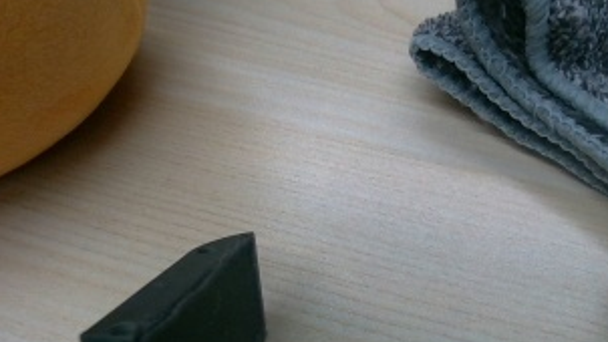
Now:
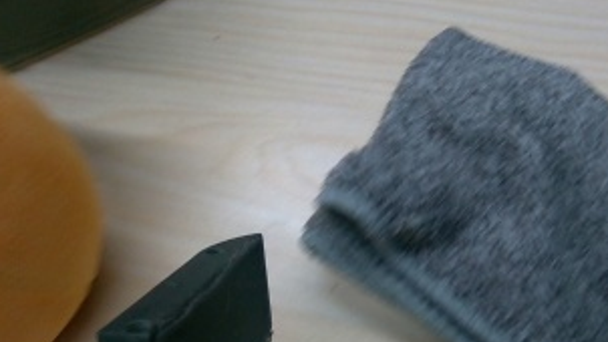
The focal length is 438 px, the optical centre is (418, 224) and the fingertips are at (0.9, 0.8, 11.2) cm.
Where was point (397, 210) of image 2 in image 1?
out of view
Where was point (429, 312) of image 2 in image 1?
[590, 139]
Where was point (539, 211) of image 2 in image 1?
out of view
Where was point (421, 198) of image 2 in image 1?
out of view
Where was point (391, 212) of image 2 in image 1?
out of view
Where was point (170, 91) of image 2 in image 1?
out of view
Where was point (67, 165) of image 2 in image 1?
out of view
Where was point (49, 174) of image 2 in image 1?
out of view
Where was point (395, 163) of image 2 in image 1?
out of view
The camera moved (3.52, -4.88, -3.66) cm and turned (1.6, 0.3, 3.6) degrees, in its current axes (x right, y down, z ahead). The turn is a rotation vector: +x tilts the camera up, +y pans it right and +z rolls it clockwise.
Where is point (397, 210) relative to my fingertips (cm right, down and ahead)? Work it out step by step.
Same point in image 1: out of view, so can't triangulate
Estimated depth ≈ 14.3 cm
Right of the camera = (x − centre x) × depth ÷ focal length = (397 − 418) × 14.3 ÷ 438 = -0.7 cm
Down from the camera = (y − centre y) × depth ÷ focal length = (210 − 224) × 14.3 ÷ 438 = -0.5 cm
Offset = (right, down, depth) − fingertips = (-0.7, -0.5, 14.3) − (0.9, 0.8, 11.2) = (-1.6, -1.3, 3.1) cm
Between the fingers? no
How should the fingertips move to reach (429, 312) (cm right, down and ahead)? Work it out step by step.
Same point in image 1: (590, 139)
Lens distortion: small
Without the rotation = (590, 139) rotated by (-1.6, -0.3, -3.6) degrees = (581, 141)
Parallax in y = 141 − 312 = -171 px
Pixels from centre = 141 − 224 = -83 px
Depth = (focal length × move down − pixels from centre × move ahead) ÷ parallax = (438 × (-4.88) − (-83) × (-3.66)) ÷ (-171) = (-2137.44 − 303.78) ÷ (-171) = -2441.22 ÷ (-171) = 14.3 cm
Right of the camera = (x − centre x) × depth ÷ focal length = (429 − 418) × 14.3 ÷ 438 = 0.4 cm
Down from the camera = (y − centre y) × depth ÷ focal length = (312 − 224) × 14.3 ÷ 438 = 2.9 cm
Offset = (right, down, depth) − fingertips = (0.4, 2.9, 14.3) − (0.9, 0.8, 11.2) = (-0.5, 2.1, 3.1) cm
Between the fingers? no
